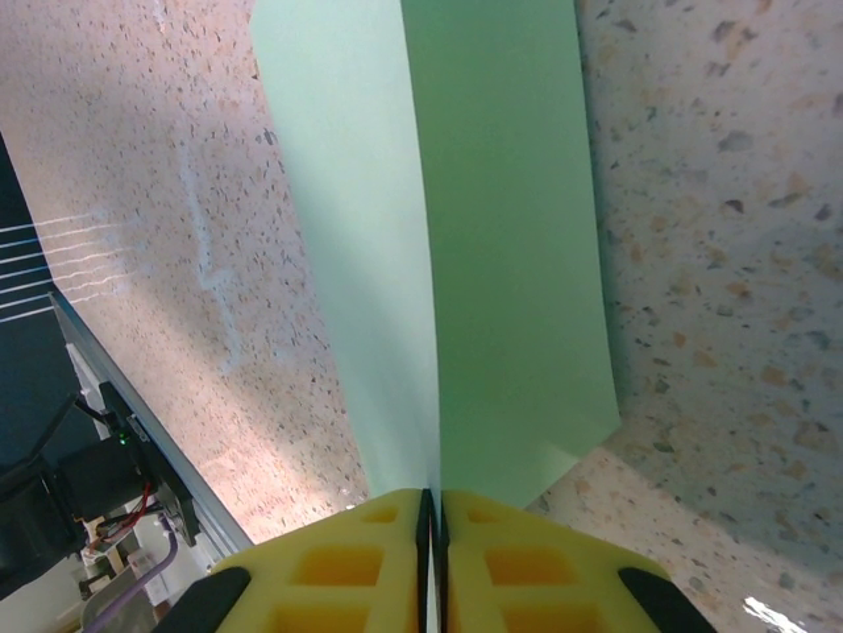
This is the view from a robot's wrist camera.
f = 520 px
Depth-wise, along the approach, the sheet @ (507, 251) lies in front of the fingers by 0.3in.
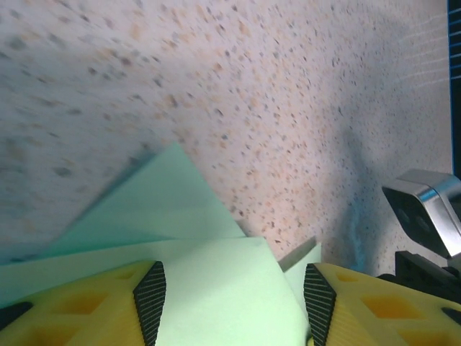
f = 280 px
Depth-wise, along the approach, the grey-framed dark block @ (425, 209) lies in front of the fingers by 2.3in.
